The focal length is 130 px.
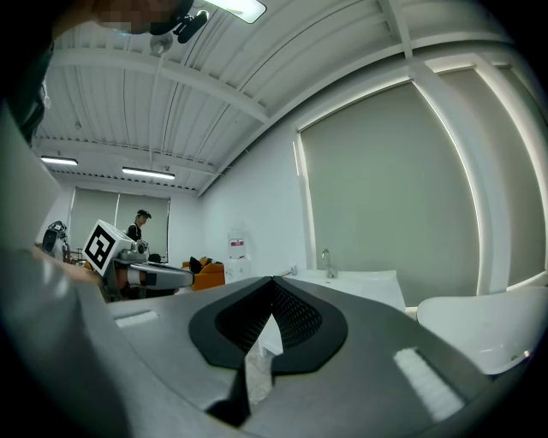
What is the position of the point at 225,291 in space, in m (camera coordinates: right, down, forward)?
(-0.034, 0.053, 0.078)

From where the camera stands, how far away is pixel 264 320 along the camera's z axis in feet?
0.31

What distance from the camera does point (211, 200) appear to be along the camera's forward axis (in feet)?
11.04

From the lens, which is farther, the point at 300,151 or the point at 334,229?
the point at 300,151

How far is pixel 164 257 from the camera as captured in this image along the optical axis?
10.641 ft

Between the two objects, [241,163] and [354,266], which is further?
[241,163]

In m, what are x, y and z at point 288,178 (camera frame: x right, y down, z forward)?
(0.152, -0.424, 1.449)

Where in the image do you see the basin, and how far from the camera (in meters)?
(360, 282), 0.787 meters

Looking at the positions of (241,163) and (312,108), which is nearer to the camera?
(312,108)

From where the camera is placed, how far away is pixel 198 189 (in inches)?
164.50

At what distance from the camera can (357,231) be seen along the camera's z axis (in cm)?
102.4

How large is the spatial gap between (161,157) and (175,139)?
671 mm

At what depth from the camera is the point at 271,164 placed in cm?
168.6

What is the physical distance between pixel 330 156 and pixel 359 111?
2.025 feet

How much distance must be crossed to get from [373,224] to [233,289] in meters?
1.21

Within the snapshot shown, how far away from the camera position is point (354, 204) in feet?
3.50

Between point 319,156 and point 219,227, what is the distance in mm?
2440

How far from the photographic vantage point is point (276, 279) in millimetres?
104
